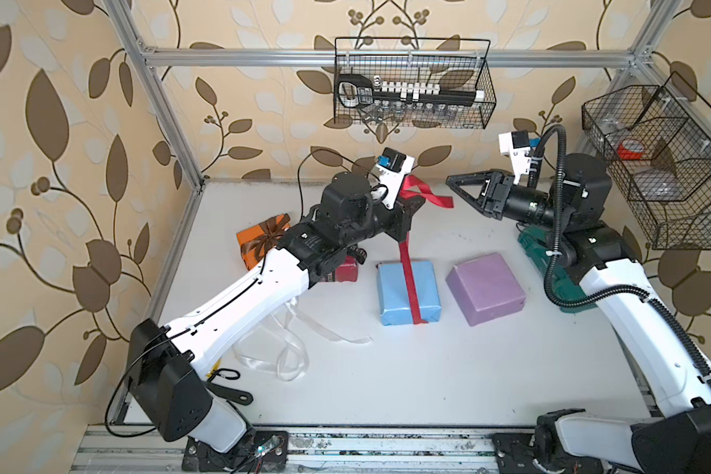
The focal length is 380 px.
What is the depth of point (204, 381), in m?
0.844
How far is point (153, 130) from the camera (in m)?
1.056
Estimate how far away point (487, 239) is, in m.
1.085
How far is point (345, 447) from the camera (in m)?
0.766
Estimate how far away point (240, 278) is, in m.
0.497
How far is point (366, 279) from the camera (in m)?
0.991
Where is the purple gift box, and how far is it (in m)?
(484, 288), 0.899 m
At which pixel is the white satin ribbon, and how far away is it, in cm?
(291, 359), 87.0 cm
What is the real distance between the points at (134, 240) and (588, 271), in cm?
95.6
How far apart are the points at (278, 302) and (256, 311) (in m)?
0.036
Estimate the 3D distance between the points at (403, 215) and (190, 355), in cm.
35.5
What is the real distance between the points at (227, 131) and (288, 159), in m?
0.194
